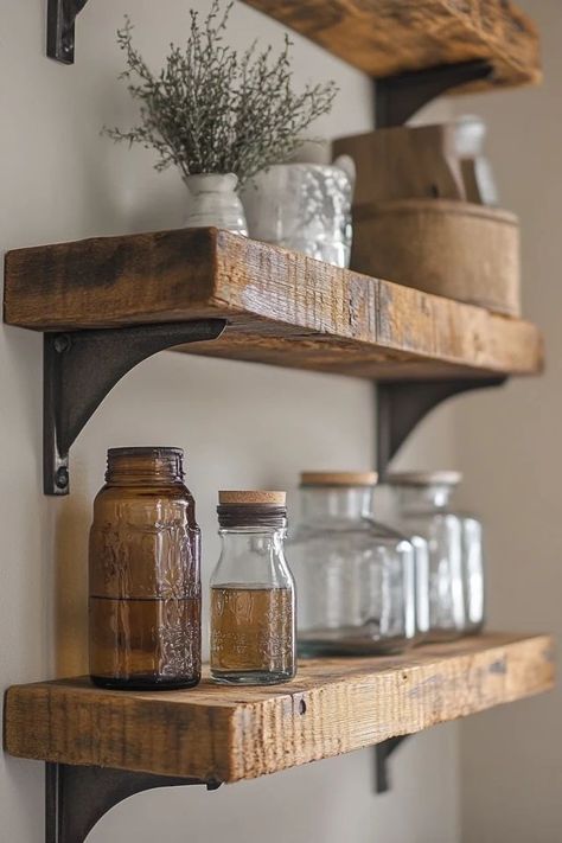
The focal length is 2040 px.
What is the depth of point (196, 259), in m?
1.50
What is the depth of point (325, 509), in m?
1.90
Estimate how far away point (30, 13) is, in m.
1.63
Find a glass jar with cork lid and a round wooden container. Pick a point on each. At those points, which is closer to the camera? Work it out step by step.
Glass jar with cork lid: pixel (251, 593), depth ≈ 163.0 cm
Round wooden container: pixel (442, 249), depth ≈ 191.0 cm
Depths: 163.0 < 191.0
Closer to the camera: glass jar with cork lid
